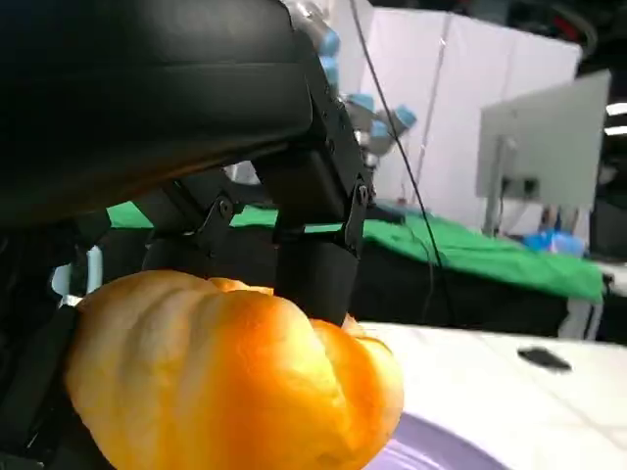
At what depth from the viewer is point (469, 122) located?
2.03 meters

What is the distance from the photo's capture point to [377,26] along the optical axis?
1.98 metres

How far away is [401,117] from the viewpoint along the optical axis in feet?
4.13

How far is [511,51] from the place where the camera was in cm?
200.0

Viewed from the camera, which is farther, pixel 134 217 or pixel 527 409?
pixel 134 217

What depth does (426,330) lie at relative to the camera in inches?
20.41

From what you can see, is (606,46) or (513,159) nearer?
(513,159)

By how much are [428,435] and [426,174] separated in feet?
6.27

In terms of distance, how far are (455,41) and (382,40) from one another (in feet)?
1.23

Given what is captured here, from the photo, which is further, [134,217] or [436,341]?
[134,217]

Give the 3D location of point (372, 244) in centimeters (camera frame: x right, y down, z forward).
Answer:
(9.1, 1.3, 65.4)

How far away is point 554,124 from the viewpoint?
1127 mm

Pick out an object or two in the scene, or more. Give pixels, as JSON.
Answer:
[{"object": "roll", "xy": [230, 377]}]

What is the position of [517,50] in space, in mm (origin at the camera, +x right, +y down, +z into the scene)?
(1044, -981, 2001)

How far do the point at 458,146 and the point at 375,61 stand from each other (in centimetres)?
62.2

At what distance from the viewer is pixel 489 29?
1.98m

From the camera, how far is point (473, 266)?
0.68 meters

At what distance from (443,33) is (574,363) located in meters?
1.95
